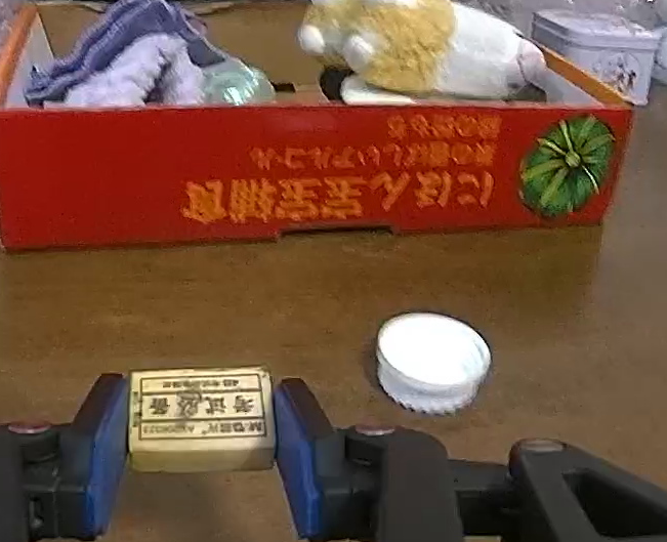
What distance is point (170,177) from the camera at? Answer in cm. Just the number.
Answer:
33.5
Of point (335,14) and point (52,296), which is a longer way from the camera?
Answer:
point (335,14)
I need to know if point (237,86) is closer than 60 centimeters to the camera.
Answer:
yes
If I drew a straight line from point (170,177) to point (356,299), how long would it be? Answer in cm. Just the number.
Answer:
9.9
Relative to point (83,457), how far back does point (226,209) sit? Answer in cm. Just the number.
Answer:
25.0
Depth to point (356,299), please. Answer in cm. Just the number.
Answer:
33.5
